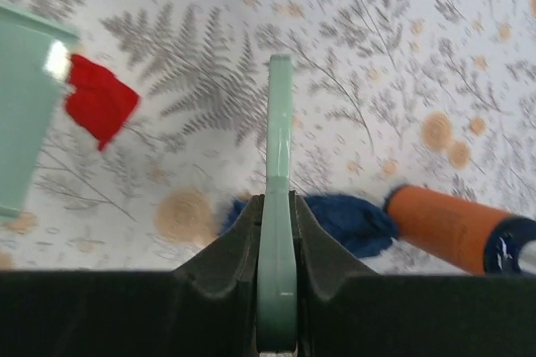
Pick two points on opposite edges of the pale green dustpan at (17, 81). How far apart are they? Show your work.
Real size ≈ 14.8 cm
Opposite edges: (17, 9), (17, 216)
Size in pixels = 216 - 9 = 207 px
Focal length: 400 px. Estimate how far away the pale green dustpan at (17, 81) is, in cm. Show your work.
Distance from the camera = focal length * real size / size in pixels = 400 * 14.8 / 207 = 28.6 cm
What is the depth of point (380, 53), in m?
0.378
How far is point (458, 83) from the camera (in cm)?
41.4
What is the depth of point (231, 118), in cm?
33.5
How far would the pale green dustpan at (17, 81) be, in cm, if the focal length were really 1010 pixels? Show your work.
Distance from the camera = focal length * real size / size in pixels = 1010 * 14.8 / 207 = 72.2 cm
